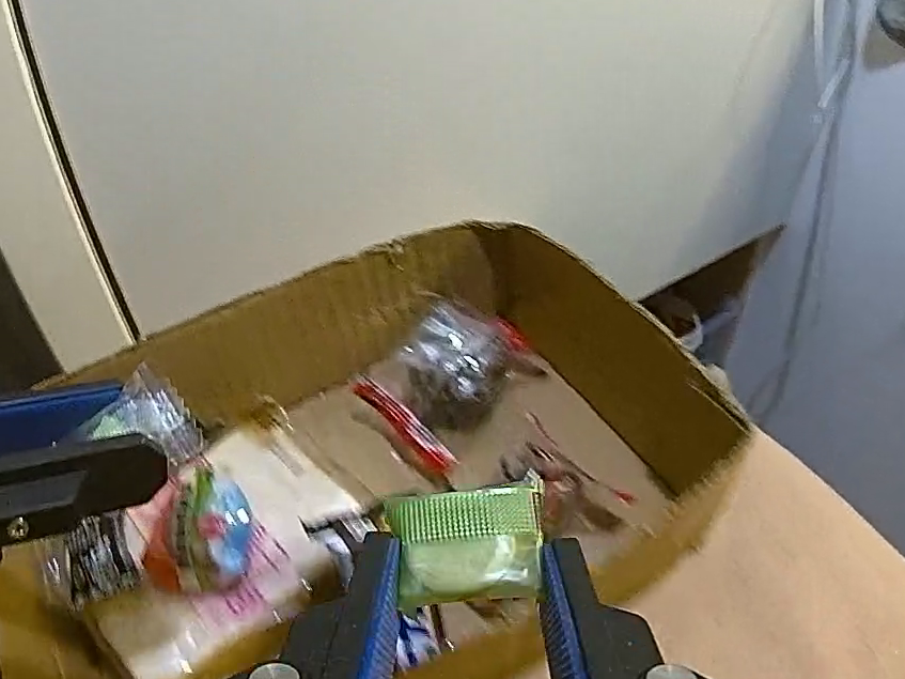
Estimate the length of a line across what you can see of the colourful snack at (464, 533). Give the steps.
Physical span ≈ 2.1 cm
Opposite edges: (460, 492), (472, 599)
Apparent span = √((472 - 460)² + (599 - 492)²) = 108 px
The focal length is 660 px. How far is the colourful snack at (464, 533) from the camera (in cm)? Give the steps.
Depth = focal length × physical span / apparent span = 660 × 2.1 / 108 = 12.8 cm
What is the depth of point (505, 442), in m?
0.285
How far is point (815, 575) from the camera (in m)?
0.234
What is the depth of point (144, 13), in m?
0.212
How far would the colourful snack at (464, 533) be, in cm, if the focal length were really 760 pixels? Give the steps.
Depth = focal length × physical span / apparent span = 760 × 2.1 / 108 = 14.8 cm
